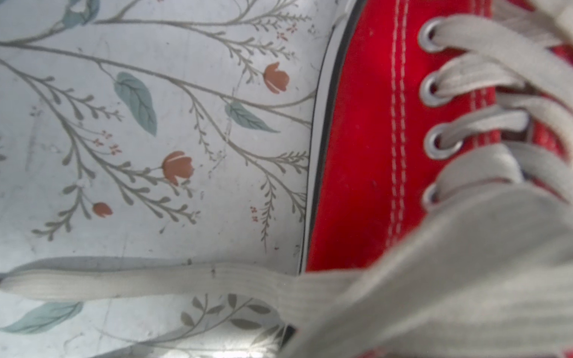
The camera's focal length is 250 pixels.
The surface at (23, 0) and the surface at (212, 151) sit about 7.7 cm from each other.
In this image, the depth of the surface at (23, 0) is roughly 9.6 cm.
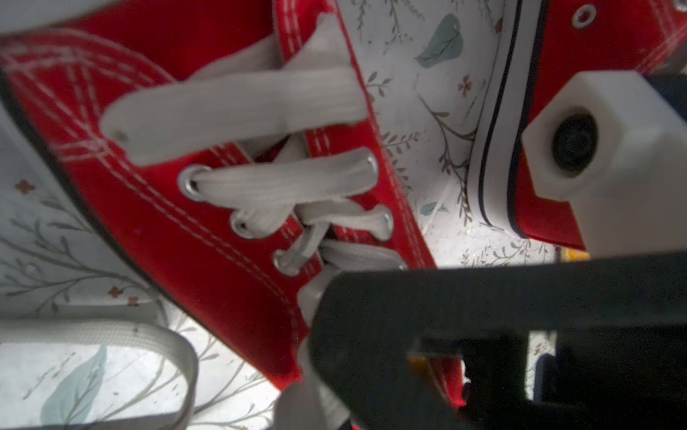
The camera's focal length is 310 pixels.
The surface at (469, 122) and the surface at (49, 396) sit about 21.7 cm from each other.
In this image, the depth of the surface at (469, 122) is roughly 18.5 cm.
